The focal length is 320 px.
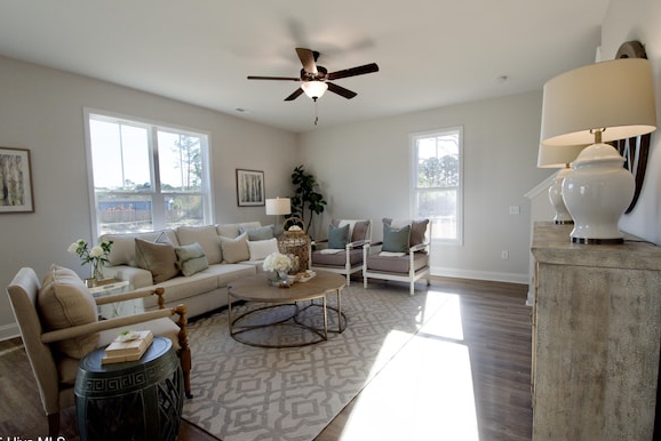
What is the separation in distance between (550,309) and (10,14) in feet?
13.1

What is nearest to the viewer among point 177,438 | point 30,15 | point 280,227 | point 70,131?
point 177,438

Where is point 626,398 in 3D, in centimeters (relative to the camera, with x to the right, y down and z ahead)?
(113, 68, 122)

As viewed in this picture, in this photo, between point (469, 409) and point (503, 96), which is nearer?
point (469, 409)

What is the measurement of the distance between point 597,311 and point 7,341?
4614 mm

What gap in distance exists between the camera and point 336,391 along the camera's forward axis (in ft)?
6.88

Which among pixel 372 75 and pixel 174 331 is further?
pixel 372 75

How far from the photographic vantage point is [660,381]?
1192 millimetres

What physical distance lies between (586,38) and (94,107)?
202 inches

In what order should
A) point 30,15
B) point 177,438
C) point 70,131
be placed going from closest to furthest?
point 177,438 → point 30,15 → point 70,131

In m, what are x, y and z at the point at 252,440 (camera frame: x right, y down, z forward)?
(-0.42, 1.18, 1.67)

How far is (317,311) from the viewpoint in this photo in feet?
12.0

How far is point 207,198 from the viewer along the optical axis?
4905 mm

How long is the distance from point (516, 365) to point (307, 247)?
8.85ft

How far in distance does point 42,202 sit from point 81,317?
2424 millimetres

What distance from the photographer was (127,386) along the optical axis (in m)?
1.40

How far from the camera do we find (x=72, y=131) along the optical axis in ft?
11.3

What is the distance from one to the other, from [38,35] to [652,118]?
4163 mm

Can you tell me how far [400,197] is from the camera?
5.58 m

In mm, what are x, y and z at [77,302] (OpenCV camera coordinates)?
(-1335, 431, 1643)

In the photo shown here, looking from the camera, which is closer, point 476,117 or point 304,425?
point 304,425

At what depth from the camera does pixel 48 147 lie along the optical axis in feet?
10.8

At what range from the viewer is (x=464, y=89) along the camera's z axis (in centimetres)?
429
